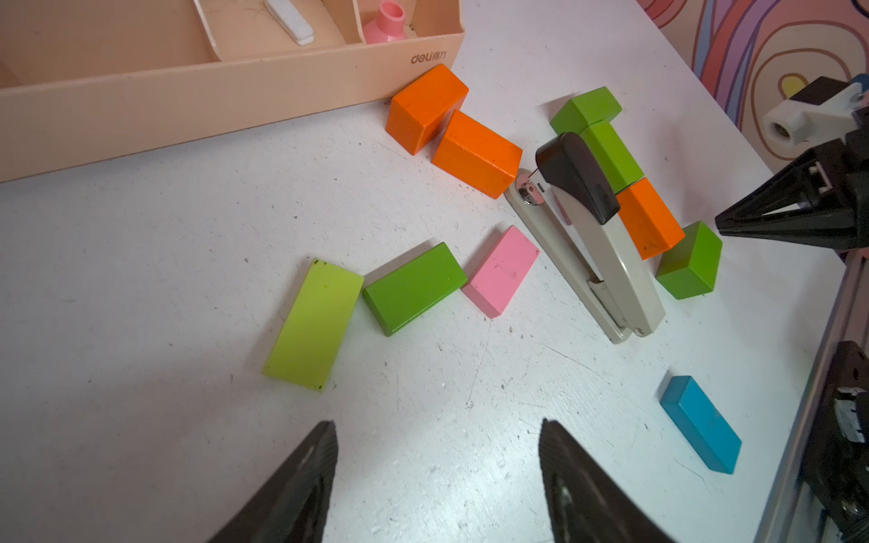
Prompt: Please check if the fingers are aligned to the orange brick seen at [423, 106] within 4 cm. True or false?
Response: False.

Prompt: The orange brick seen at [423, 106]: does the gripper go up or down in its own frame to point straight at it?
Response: In gripper coordinates, the vertical direction toward the orange brick seen at [423, 106] is up.

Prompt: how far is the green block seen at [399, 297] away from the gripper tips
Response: Around 8.9 cm to the green block seen at [399, 297].

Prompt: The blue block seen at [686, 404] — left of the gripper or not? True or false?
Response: False.

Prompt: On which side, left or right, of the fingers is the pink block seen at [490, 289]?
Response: Right for the pink block seen at [490, 289].

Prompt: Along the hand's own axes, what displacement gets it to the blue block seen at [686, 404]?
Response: Measured from the fingertips in gripper coordinates, the blue block seen at [686, 404] lies 18.2 cm to the right, 9.6 cm down and 9.3 cm forward.

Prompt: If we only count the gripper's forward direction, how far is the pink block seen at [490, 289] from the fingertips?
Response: 10.7 cm in the pointing direction.

